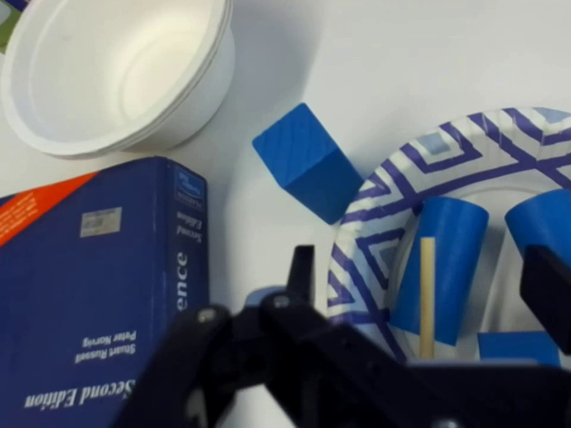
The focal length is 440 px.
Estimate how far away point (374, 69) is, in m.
0.249
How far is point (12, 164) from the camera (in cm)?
32.0
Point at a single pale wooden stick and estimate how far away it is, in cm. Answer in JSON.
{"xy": [427, 297], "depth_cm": 14.4}
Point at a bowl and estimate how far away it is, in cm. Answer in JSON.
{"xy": [523, 127], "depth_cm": 17.1}
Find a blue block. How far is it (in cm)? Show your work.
Position in the image: (306, 155)
Opposite edges: (283, 189), (338, 147)
Apparent size = sqrt((338 - 283)^2 + (189 - 147)^2) = 69 px
Real size ≈ 2.8 cm
Distance = focal length * real size / apparent size = 440 * 2.8 / 69 = 17.9 cm
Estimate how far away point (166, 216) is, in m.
0.218
